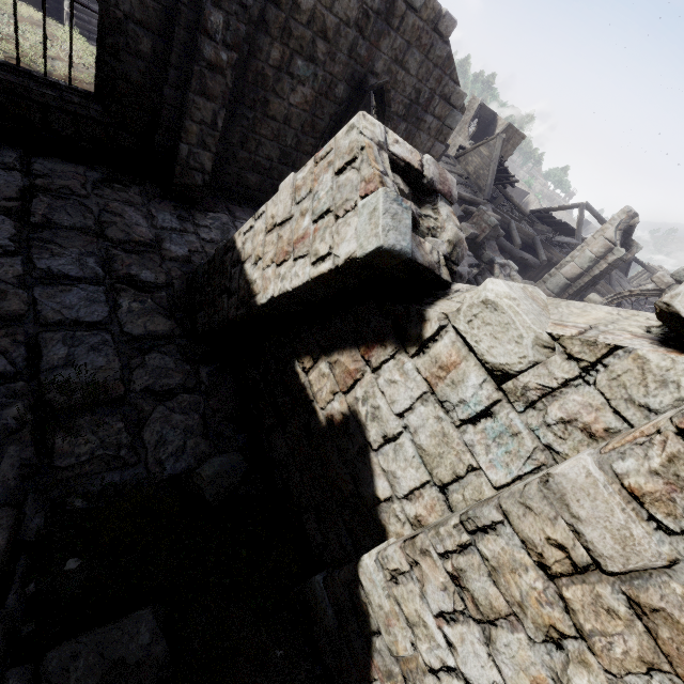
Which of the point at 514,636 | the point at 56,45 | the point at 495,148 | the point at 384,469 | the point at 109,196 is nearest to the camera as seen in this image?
the point at 514,636

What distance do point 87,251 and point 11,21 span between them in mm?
15295

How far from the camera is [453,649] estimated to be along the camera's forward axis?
7.73 feet

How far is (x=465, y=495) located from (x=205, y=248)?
6.97 m

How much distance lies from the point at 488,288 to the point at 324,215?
5.12 ft

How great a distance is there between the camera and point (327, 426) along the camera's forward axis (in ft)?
12.6

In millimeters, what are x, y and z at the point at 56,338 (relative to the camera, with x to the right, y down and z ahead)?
(-3905, -51, 4672)

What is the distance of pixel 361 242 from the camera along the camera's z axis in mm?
2578

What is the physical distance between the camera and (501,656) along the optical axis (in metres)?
2.10

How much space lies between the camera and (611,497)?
1.64 m

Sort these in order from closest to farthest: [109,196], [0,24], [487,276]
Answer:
[109,196] → [487,276] → [0,24]

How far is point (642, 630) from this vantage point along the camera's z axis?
159cm

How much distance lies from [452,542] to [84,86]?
735 inches

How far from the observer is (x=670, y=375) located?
173 centimetres

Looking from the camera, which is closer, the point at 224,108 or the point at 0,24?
the point at 224,108

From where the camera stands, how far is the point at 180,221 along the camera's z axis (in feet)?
24.8

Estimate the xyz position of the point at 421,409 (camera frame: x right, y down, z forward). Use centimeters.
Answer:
(67, 57, 288)

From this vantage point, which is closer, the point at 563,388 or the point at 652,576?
the point at 652,576

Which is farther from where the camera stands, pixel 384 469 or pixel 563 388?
pixel 384 469

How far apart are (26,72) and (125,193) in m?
2.33

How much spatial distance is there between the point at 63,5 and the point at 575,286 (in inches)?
996

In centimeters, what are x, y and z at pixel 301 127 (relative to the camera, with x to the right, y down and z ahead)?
(-104, -556, 887)

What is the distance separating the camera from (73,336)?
4.80 meters
